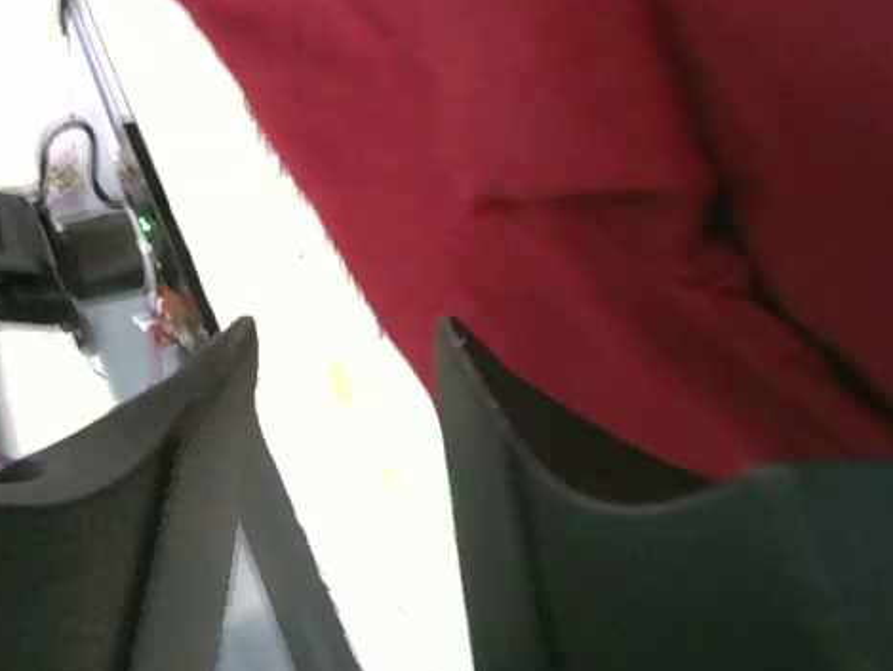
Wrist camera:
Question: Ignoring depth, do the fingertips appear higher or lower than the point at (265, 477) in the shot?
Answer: The fingertips are higher in the shot.

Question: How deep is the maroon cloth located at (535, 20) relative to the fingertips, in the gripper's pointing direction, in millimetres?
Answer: 43 millimetres ahead.

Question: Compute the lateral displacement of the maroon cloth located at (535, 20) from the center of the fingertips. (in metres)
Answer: Looks like 0.037 metres right.

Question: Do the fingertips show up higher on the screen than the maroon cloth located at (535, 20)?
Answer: No.

